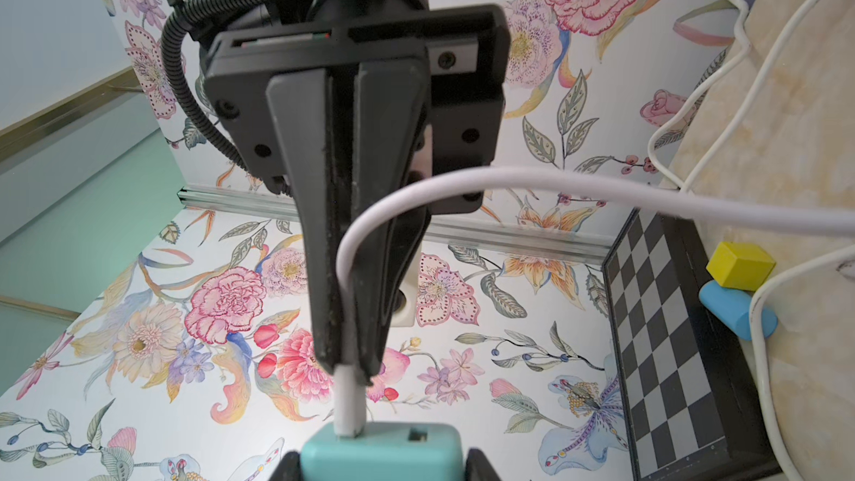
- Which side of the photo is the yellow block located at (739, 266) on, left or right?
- Right.
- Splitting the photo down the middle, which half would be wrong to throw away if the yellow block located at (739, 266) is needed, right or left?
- Right.
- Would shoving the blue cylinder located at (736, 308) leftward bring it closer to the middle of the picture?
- Yes.
